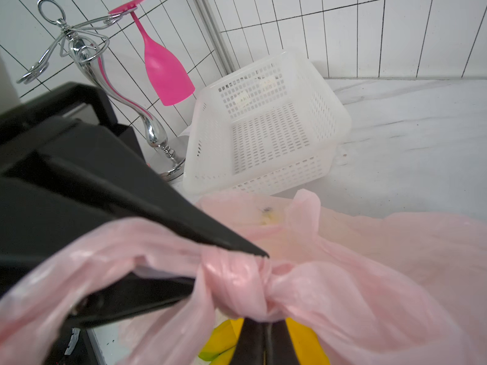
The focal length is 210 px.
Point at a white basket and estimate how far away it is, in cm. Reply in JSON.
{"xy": [271, 119], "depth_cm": 54.3}
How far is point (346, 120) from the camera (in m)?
0.291
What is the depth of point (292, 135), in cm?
47.6
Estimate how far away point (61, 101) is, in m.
0.086
